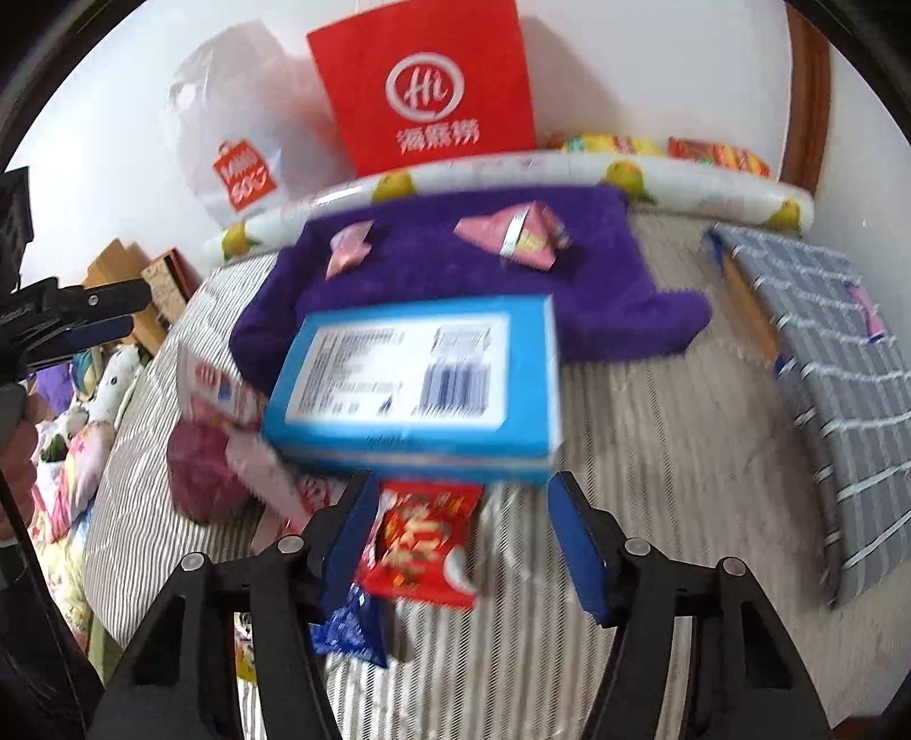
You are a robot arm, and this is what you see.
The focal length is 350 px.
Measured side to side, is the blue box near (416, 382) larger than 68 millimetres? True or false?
True
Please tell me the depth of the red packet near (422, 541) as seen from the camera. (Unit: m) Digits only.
0.158
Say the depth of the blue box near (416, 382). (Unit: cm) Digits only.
16.5
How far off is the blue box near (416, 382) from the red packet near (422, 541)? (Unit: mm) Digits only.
78
